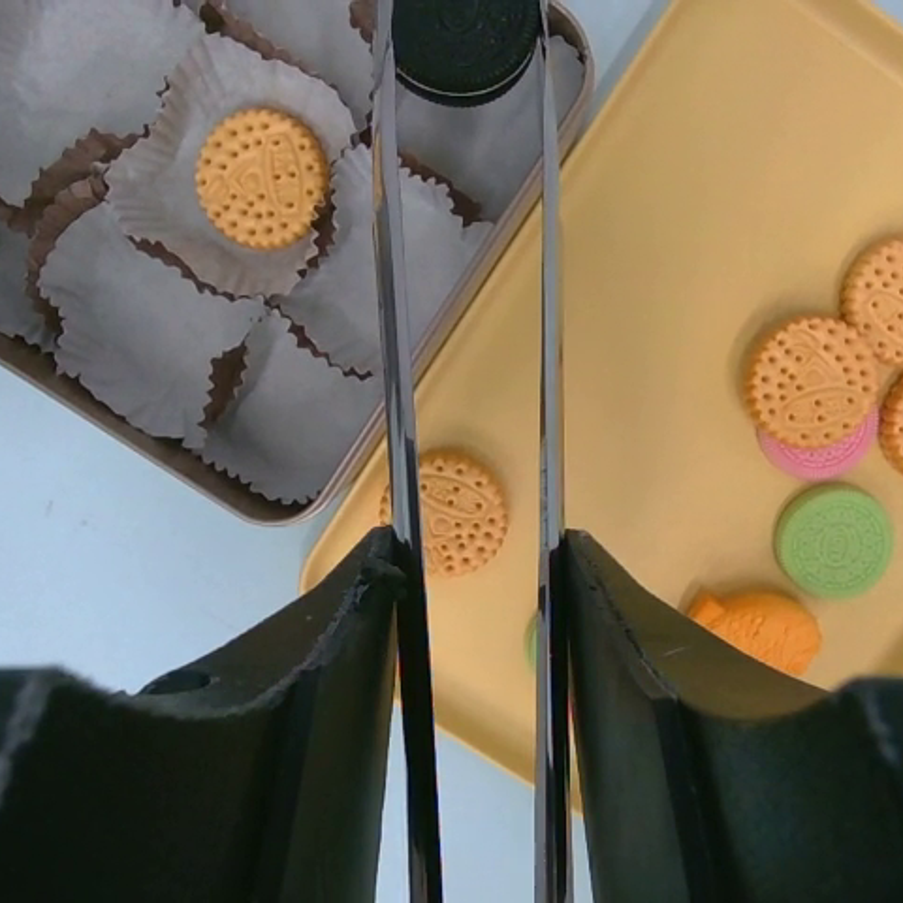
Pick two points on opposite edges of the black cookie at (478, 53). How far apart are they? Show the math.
Actual span ≈ 3.6 cm
Endpoints: (396, 53), (533, 53)
Span in the image = 533 − 396 = 137 px
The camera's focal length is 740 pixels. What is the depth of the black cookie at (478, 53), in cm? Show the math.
Distance = focal length × actual span / span in the image = 740 × 3.6 / 137 = 19.4 cm
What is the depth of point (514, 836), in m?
0.31
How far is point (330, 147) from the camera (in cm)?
25.6
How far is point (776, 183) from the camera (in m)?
0.27
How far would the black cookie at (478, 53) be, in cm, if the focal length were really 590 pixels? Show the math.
Distance = focal length × actual span / span in the image = 590 × 3.6 / 137 = 15.5 cm
